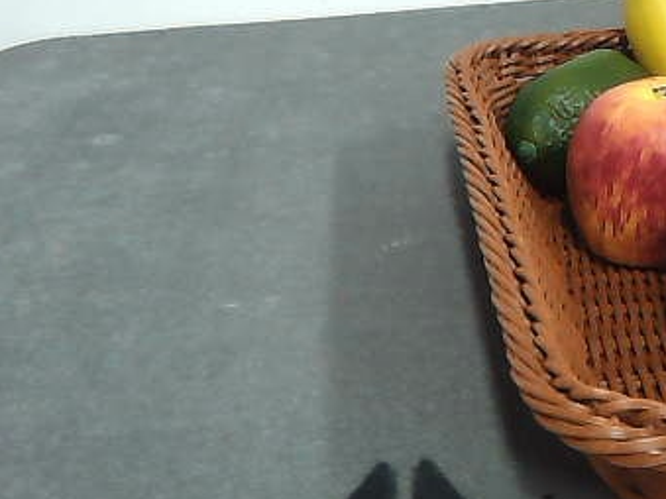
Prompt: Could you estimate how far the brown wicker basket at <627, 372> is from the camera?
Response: about 12 inches

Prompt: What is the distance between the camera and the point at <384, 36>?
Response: about 26 inches

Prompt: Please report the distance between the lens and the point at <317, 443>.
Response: about 12 inches

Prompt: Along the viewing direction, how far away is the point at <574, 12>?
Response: about 27 inches

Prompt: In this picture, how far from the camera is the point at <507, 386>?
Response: about 12 inches

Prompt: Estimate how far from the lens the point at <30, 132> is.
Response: about 22 inches

